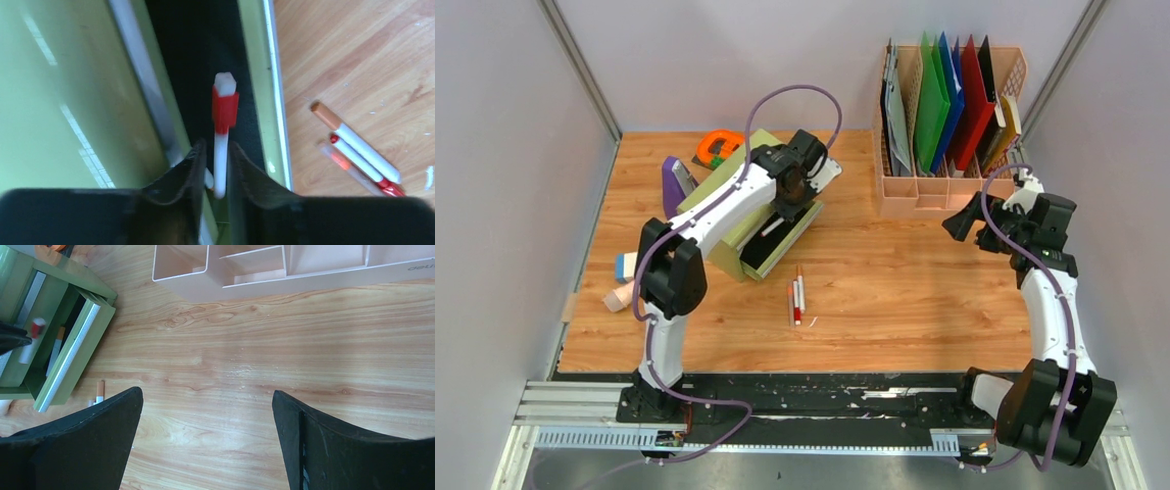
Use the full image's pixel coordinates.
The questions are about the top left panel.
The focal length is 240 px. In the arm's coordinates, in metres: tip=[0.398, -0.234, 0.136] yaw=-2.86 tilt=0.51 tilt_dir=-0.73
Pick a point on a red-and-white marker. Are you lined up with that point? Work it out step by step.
Red-and-white marker: at (225, 105)
Spot straight below the gripper: (249, 83)
Gap right in the image ≈ 0.007 m (measured parallel to the ground, though from here the point appears left of the landing spot)
Gap up in the image ≈ 0.032 m (measured parallel to the ground, though from here the point appears below the landing spot)
Image right, in the arm's axes = (cos(yaw), sin(yaw)) = (cos(-2.86), sin(-2.86)) = (-0.961, -0.278)
Image up, in the arm's axes = (-sin(yaw), cos(yaw)) = (0.278, -0.961)
Move = gap right × image right + gap up × image up = 0.007 × (-0.961, -0.278) + 0.032 × (0.278, -0.961) = (0.002, -0.033) m
New position = tip + move = (0.398, -0.234) + (0.002, -0.033) = (0.400, -0.267) m
Distance to move = √(0.002² + (-0.033)²) = 0.033 m
Lined up (within 0.02 m)? 0.033 ≥ 0.02, so no
